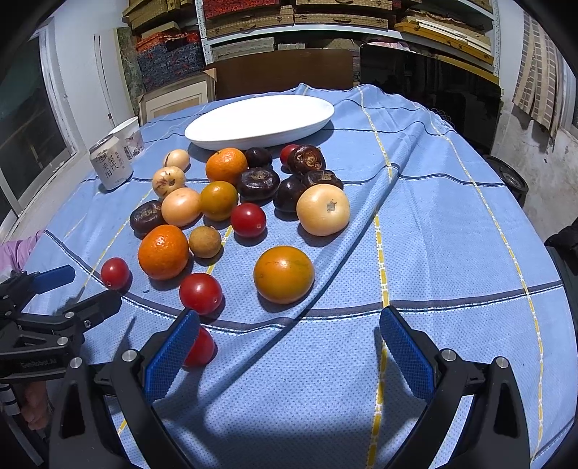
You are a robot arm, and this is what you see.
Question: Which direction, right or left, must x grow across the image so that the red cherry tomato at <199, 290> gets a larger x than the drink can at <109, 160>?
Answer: right

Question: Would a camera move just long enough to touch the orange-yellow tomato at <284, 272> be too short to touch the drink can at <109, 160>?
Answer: yes

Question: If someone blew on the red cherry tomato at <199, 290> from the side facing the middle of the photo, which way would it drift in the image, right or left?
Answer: left

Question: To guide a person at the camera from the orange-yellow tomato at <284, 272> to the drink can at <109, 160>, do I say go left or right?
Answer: left

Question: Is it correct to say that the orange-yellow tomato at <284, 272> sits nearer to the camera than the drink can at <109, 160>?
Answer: yes

